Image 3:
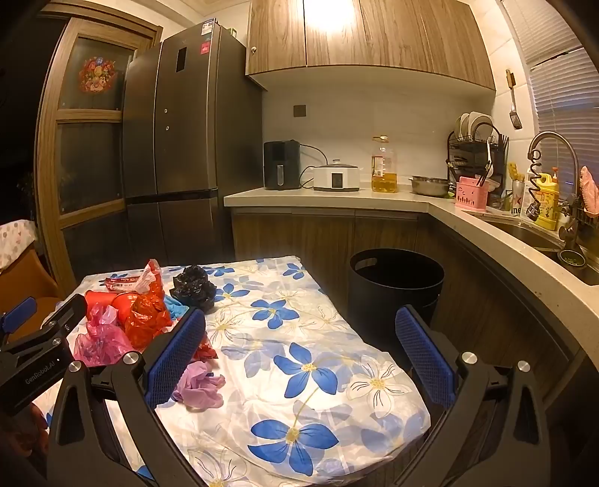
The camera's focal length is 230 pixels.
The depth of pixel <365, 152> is 139.4 centimetres.
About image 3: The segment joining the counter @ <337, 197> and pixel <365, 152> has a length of 63.5 centimetres.
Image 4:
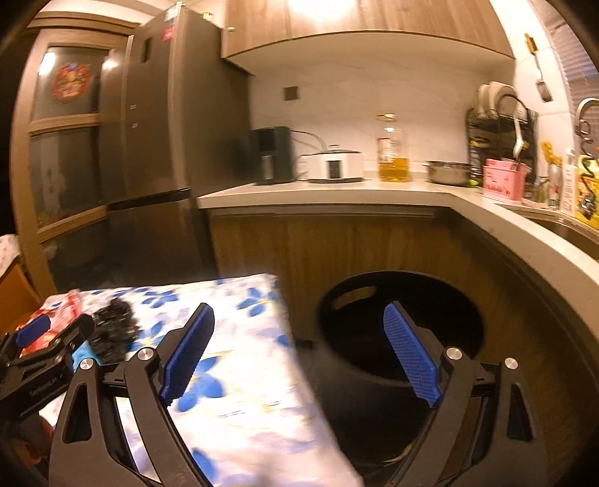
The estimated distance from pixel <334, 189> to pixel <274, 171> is 44.2 centimetres.
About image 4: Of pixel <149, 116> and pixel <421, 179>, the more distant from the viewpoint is pixel <421, 179>.
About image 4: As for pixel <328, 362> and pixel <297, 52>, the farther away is pixel <297, 52>.
